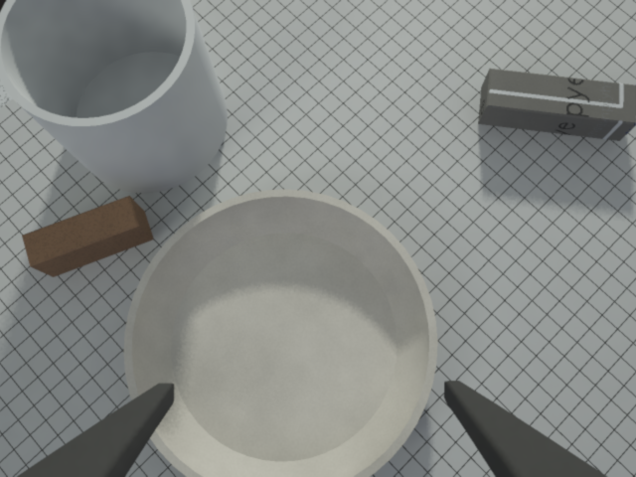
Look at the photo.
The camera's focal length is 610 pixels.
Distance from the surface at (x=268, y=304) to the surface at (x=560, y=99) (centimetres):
17 cm
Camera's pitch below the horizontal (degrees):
74 deg
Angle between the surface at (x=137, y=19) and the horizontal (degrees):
90 deg
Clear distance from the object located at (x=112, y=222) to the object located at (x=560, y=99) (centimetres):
17 cm
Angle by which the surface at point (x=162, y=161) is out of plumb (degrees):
0 deg
